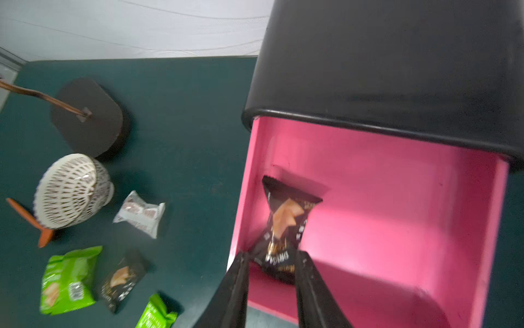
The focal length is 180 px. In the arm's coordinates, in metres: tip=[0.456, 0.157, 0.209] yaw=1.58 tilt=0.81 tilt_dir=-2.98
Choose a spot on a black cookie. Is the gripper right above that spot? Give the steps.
Black cookie: pixel (286, 224)
Going straight down, the gripper lands at: (278, 251)
Offset right in the picture ≈ 0.008 m
Offset up in the picture ≈ 0.020 m
Picture right, in the arm's axes = (cos(yaw), sin(yaw)) = (cos(1.58), sin(1.58)) = (-0.009, 1.000)
Picture up, in the arm's axes = (-sin(yaw), cos(yaw)) = (-1.000, -0.009)
Move = offset right × picture right + offset up × picture up = 0.008 × (-0.009, 1.000) + 0.020 × (-1.000, -0.009) = (-0.020, 0.008) m
New position = tip + move = (0.456, 0.157) + (-0.020, 0.008) = (0.436, 0.165) m
Distance to move = √((-0.020)² + 0.008²) = 0.022 m
Lined up (within 0.02 m)? 0.022 ≥ 0.02, so no
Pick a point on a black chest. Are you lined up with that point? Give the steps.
Black chest: pixel (382, 57)
Going straight down, the gripper lands at: (278, 251)
Offset right in the picture ≈ 0.086 m
Offset up in the picture ≈ 0.133 m
Picture right, in the arm's axes = (cos(yaw), sin(yaw)) = (cos(1.58), sin(1.58)) = (-0.009, 1.000)
Picture up, in the arm's axes = (-sin(yaw), cos(yaw)) = (-1.000, -0.009)
Move = offset right × picture right + offset up × picture up = 0.086 × (-0.009, 1.000) + 0.133 × (-1.000, -0.009) = (-0.134, 0.085) m
New position = tip + move = (0.456, 0.157) + (-0.134, 0.085) = (0.322, 0.242) m
Distance to move = √((-0.134)² + 0.085²) = 0.159 m
Lined up (within 0.02 m)? 0.159 ≥ 0.02, so no
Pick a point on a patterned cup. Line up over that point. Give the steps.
Patterned cup: pixel (71, 190)
Going straight down, the gripper lands at: (278, 251)
Offset right in the picture ≈ -0.367 m
Offset up in the picture ≈ 0.072 m
Picture right, in the arm's axes = (cos(yaw), sin(yaw)) = (cos(1.58), sin(1.58)) = (-0.009, 1.000)
Picture up, in the arm's axes = (-sin(yaw), cos(yaw)) = (-1.000, -0.009)
Move = offset right × picture right + offset up × picture up = -0.367 × (-0.009, 1.000) + 0.072 × (-1.000, -0.009) = (-0.069, -0.368) m
New position = tip + move = (0.456, 0.157) + (-0.069, -0.368) = (0.387, -0.211) m
Distance to move = √((-0.069)² + (-0.368)²) = 0.374 m
Lined up before moving (within 0.02 m)? 0.374 ≥ 0.02, so no
